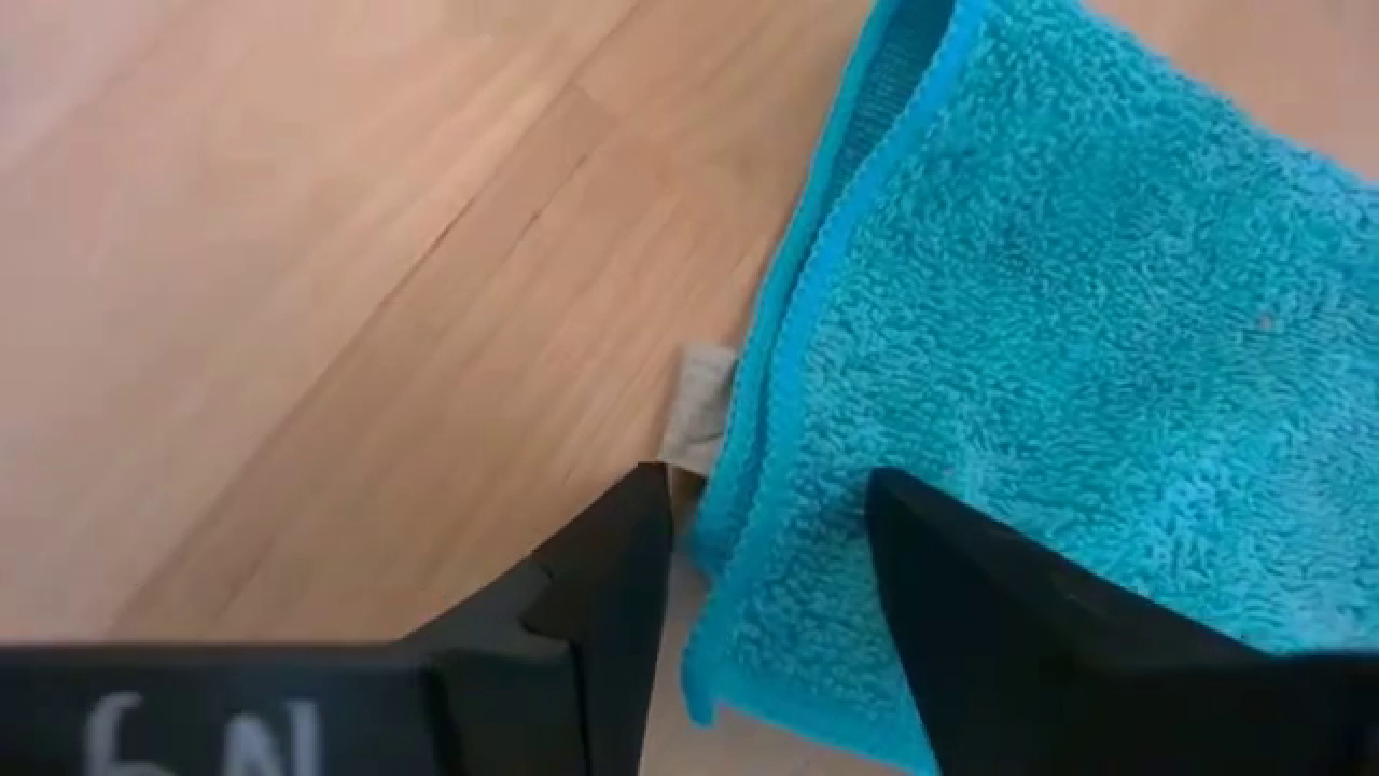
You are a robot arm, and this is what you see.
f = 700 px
Judging from the image, the small white tag at <701, 410> is about 19 millimeters long.
Seen from the camera, the small white tag at <701, 410> lies at a depth of 105 millimeters.
